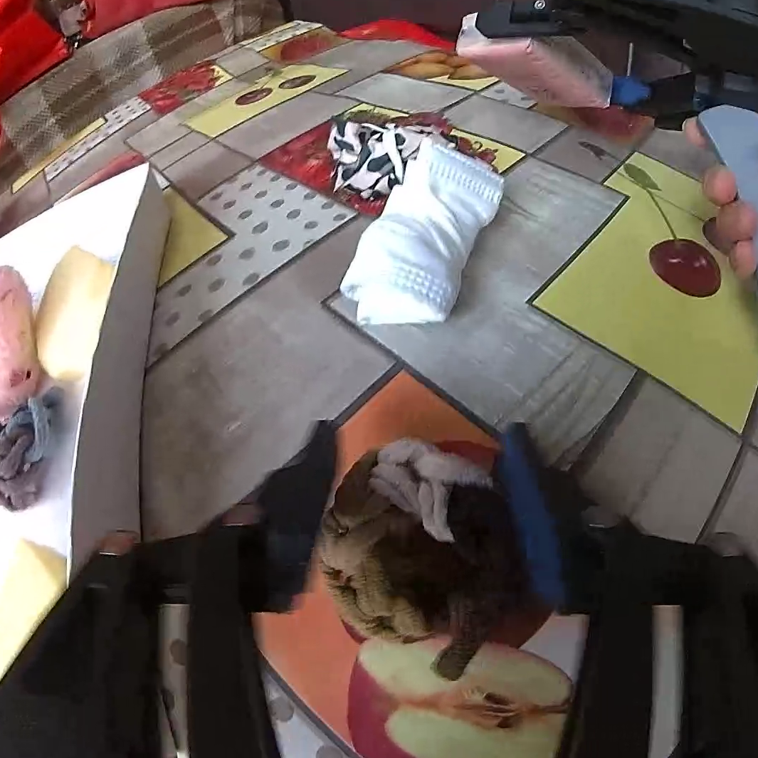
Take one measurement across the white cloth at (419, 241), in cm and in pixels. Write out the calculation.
Actual size ≈ 3.9 cm
Edge pixels: (375, 221), (465, 262)
Size in pixels = sqrt((465 - 375)^2 + (262 - 221)^2) = 99 px
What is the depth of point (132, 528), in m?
0.115
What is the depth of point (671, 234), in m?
0.194
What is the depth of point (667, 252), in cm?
18.6
